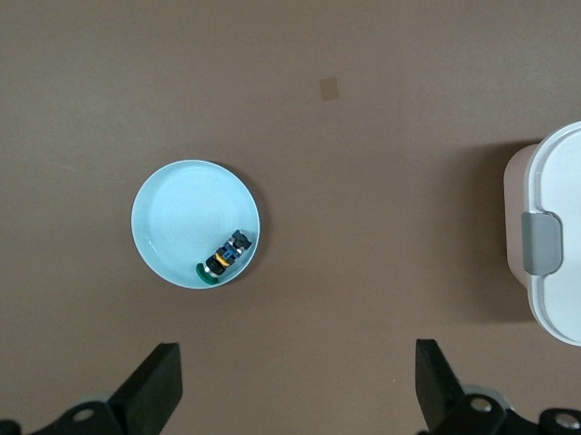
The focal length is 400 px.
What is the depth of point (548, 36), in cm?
51.8
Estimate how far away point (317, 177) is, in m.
0.557
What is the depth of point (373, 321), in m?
0.577
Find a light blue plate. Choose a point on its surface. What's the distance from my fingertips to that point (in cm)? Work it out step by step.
Where the fingertips would meet: at (301, 347), depth ≈ 16.4 cm
Light blue plate: at (192, 204), depth ≈ 56.8 cm
Forward = object depth - fingertip depth = 56.8 - 16.4 = 40.4 cm
Right of the fingertips ≈ -18.1 cm
Down from the fingertips ≈ -5.3 cm
Straight-line distance = √(forward² + right² + down²) = √(40.4² + (-18.1)² + (-5.3)²) = 44.6 cm
